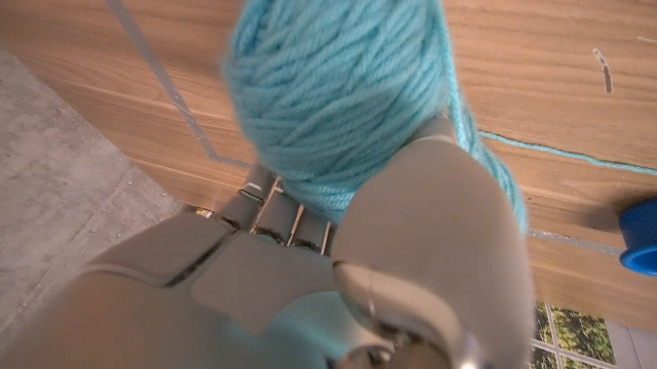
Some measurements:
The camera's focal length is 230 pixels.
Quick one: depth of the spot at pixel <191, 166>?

It's roughly 40.9 centimetres from the lens.

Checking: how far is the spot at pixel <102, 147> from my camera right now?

It's roughly 40.4 centimetres from the lens.

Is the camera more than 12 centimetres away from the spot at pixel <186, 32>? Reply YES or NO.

YES.

